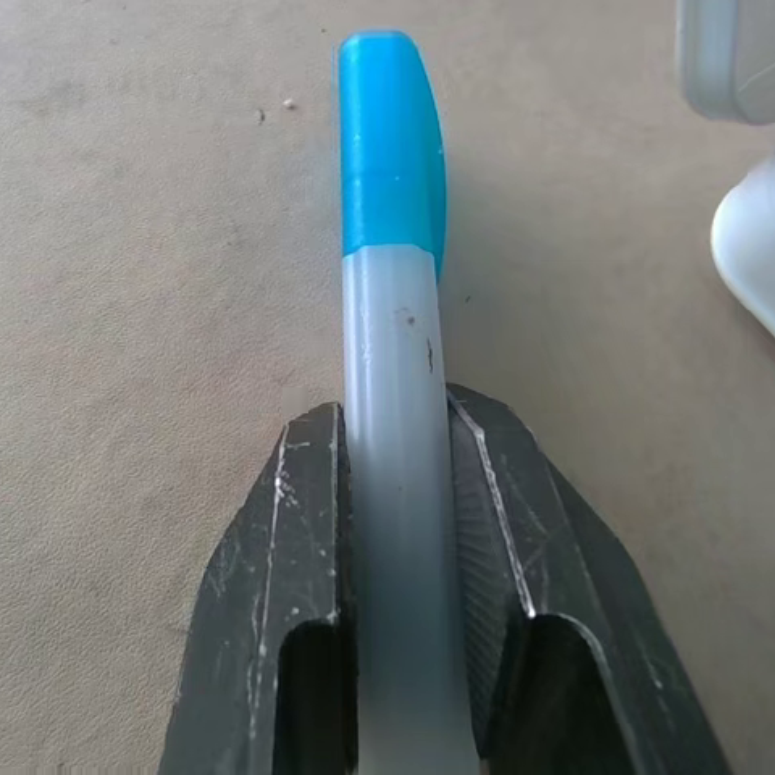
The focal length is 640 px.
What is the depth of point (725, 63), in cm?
9.2
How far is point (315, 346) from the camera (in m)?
0.112
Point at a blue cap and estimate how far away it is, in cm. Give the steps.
Position in the image: (393, 165)
Endpoints: (340, 154), (441, 151)
Apparent size = sqrt((441 - 340)**2 + (154 - 151)**2) = 101 px
True size ~ 1.7 cm
Distance = focal length * true size / apparent size = 640 * 1.7 / 101 = 10.8 cm
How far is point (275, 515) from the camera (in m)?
0.068
